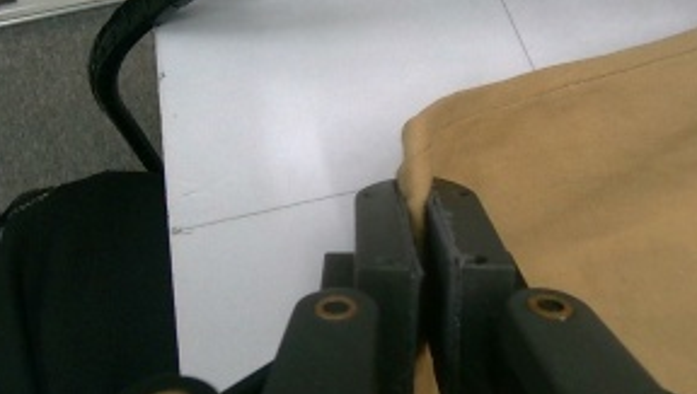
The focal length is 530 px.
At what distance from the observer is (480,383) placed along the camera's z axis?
0.077 m

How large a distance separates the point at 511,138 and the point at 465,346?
0.064 metres

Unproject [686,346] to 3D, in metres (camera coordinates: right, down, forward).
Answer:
(0.062, 0.028, 0.094)

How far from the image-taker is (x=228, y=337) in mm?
123

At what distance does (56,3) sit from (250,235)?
107.4 cm

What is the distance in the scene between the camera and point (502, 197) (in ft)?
0.374

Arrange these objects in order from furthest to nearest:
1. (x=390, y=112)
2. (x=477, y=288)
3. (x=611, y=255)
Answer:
(x=390, y=112)
(x=611, y=255)
(x=477, y=288)

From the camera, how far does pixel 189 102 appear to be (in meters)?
0.150

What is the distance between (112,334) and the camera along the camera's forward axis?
20.6cm

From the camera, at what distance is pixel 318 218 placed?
5.28 inches

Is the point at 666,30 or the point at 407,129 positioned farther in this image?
the point at 666,30

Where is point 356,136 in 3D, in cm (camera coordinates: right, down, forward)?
(0.2, -1.6, 14.4)

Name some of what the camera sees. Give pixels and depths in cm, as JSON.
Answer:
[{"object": "shorts", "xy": [674, 194], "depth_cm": 11.1}]

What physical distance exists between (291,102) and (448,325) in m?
0.090

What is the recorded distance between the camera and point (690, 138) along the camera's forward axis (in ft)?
0.395

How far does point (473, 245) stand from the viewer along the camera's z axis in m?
0.081

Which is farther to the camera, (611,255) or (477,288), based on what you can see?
(611,255)

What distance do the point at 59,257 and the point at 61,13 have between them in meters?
0.964
